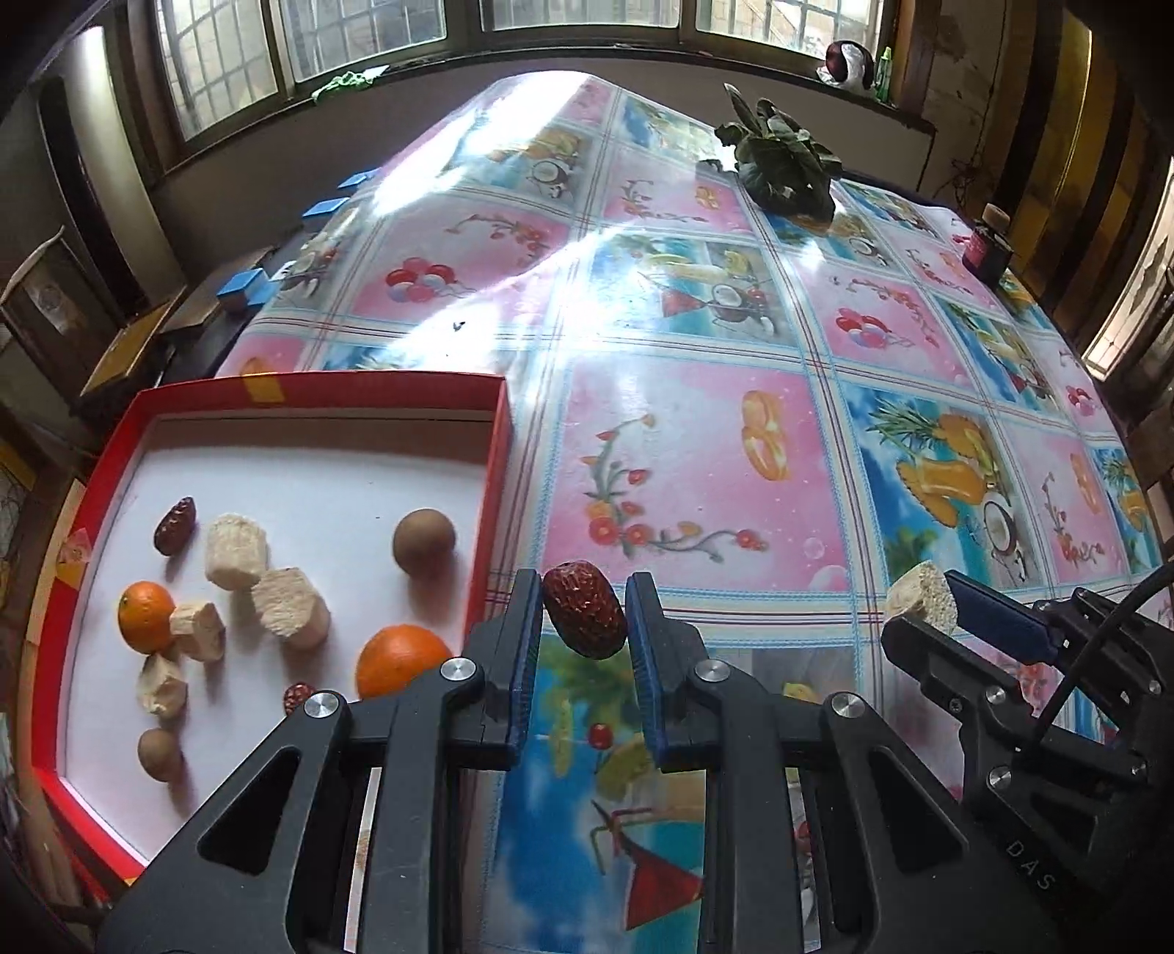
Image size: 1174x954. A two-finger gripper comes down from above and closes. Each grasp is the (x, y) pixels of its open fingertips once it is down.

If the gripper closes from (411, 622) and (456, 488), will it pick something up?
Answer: Yes

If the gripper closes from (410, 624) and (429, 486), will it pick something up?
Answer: Yes

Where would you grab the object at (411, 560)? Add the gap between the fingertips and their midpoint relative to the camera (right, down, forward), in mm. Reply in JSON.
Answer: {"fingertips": [[426, 627], [436, 484]], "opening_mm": 60, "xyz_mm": [-58, 27, 164]}

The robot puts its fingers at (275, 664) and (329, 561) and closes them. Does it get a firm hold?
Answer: Yes

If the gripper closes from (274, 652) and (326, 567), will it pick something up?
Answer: Yes

